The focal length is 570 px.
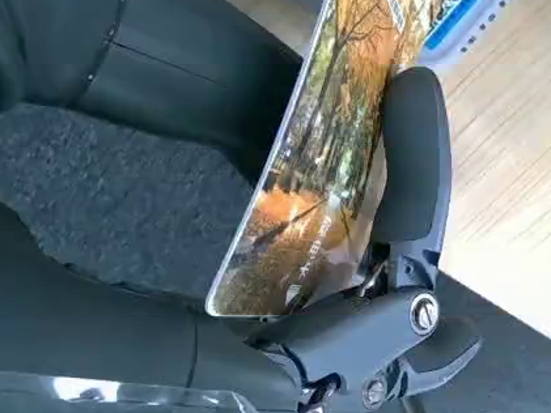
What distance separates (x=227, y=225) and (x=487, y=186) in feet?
3.191

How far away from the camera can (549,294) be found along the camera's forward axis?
265mm

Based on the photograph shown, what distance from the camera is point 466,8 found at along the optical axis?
0.442ft

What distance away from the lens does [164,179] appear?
1076mm

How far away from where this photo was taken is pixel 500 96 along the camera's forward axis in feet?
0.619

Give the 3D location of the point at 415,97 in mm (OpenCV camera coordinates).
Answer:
(31, -24, 122)

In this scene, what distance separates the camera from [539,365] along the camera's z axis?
179.2cm

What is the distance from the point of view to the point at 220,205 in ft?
3.724

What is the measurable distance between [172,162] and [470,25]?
945 mm

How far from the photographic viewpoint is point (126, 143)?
1013mm

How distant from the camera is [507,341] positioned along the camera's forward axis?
165.5cm

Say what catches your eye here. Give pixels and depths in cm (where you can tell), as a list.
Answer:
- card [333,126]
- blue code label [458,11]: 13.5 cm

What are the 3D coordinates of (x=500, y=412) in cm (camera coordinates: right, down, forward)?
(80.1, 74.0, 193.6)

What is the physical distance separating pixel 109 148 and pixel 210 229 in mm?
260

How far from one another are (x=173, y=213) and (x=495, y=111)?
3.192 feet
